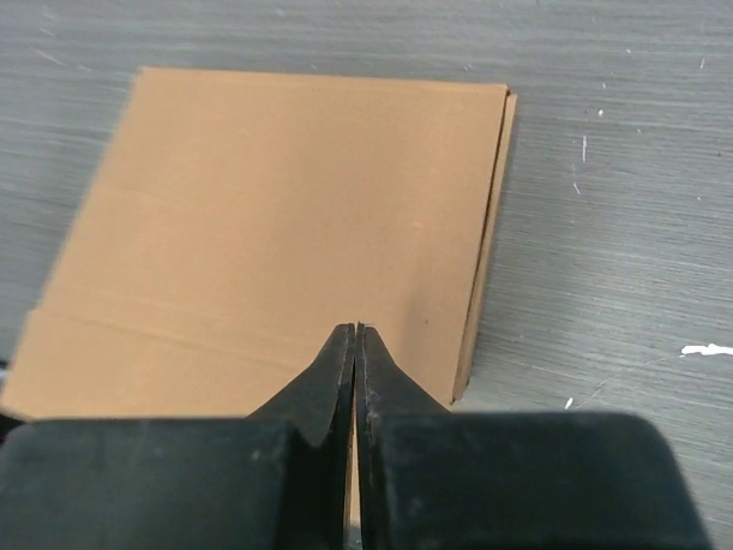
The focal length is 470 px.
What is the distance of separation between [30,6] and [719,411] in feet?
2.120

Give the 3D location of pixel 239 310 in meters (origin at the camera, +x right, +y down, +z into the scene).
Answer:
(-0.070, 0.019, 0.258)

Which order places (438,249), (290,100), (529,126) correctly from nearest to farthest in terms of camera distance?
(438,249) < (290,100) < (529,126)

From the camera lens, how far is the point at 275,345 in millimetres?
248

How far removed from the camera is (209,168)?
0.293 metres

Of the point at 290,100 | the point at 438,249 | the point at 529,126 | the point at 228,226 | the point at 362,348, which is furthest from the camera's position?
the point at 529,126

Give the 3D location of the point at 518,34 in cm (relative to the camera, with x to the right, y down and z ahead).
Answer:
(10.5, -16.5, 32.3)

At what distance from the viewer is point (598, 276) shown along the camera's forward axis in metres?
0.313

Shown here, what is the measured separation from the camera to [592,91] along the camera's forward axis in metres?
0.312

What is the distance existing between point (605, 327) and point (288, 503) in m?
0.316

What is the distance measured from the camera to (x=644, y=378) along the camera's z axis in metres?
0.306

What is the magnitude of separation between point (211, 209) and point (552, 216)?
222 millimetres

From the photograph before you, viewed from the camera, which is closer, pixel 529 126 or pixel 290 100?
pixel 290 100

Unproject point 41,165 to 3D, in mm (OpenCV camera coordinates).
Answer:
(-304, -103, 432)

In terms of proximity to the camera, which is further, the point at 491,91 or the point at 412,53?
the point at 412,53

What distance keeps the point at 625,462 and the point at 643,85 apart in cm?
34.3

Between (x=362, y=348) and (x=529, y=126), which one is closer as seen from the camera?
(x=362, y=348)

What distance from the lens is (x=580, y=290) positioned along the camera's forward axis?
315 mm

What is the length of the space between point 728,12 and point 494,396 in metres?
0.283

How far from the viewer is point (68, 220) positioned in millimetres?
425

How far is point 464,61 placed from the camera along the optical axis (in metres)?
0.333

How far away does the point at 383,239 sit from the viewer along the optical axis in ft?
0.855

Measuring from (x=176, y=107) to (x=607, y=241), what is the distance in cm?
30.0
